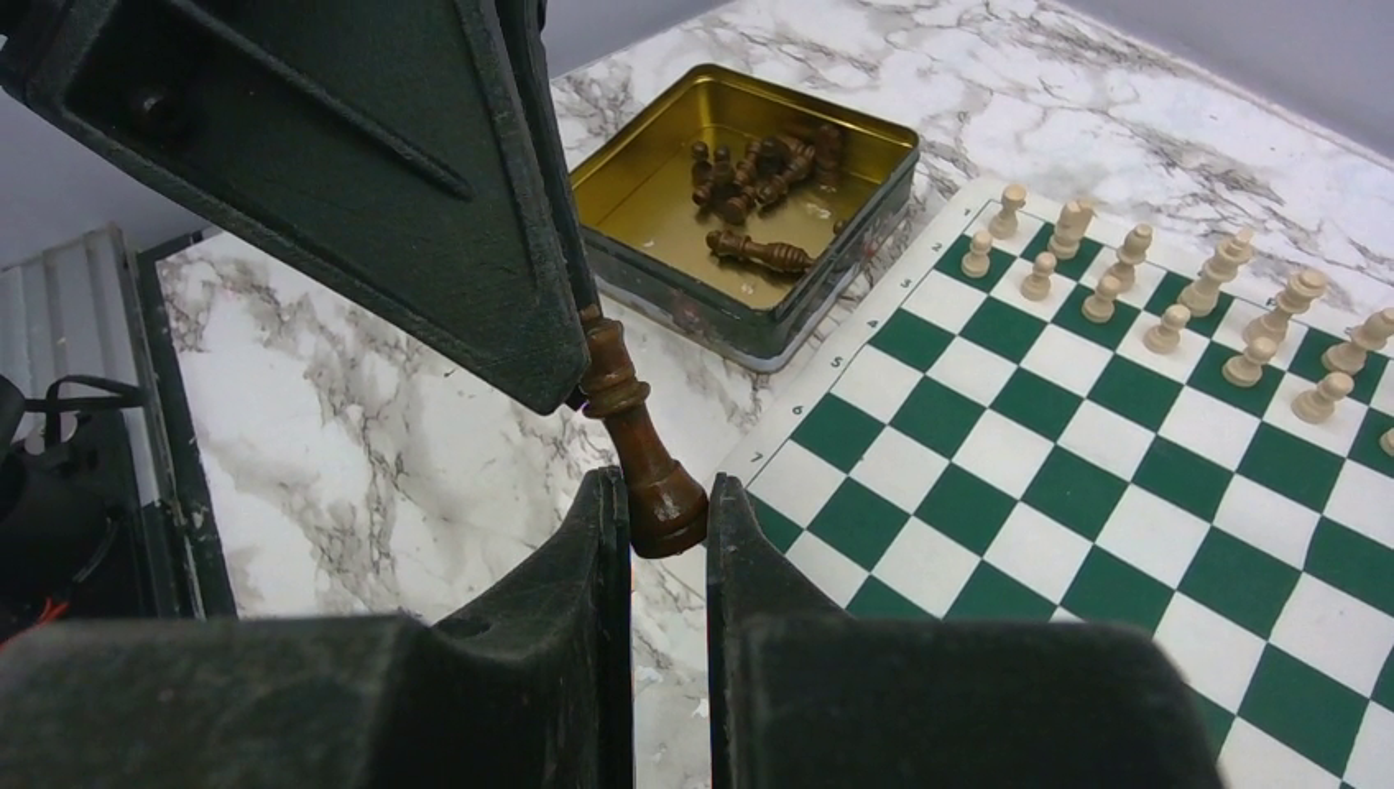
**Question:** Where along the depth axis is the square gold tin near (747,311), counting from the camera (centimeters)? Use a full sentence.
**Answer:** In camera coordinates, the square gold tin near (747,311) has a depth of 36.5 centimeters.

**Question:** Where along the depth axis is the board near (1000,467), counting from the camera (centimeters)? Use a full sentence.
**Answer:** In camera coordinates, the board near (1000,467) has a depth of 35.6 centimeters.

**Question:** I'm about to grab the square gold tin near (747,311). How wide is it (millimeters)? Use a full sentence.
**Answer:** For the square gold tin near (747,311), the width is 182 millimeters.

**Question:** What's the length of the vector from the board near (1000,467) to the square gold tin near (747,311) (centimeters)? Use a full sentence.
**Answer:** A straight line from the board near (1000,467) to the square gold tin near (747,311) would be 14.9 centimeters long.

